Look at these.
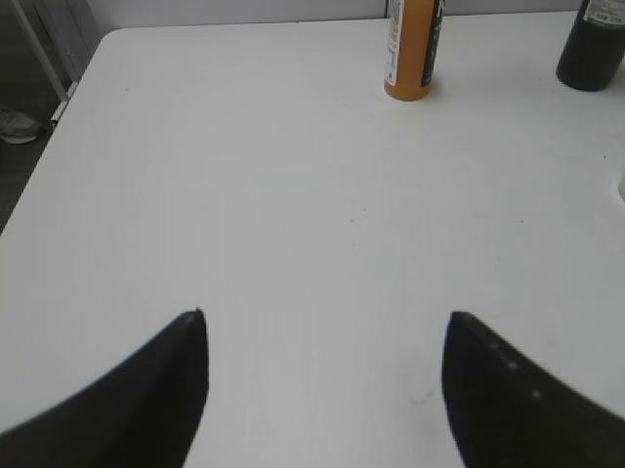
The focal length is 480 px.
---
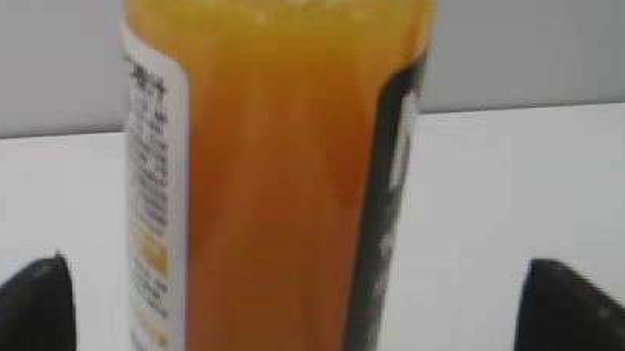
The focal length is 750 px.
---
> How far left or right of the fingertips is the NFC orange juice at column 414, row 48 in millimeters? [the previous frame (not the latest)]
98 mm to the right.
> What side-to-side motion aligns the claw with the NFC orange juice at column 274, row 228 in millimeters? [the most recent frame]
3 mm to the left.
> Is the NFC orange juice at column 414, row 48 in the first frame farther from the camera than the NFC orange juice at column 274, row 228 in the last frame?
Yep.
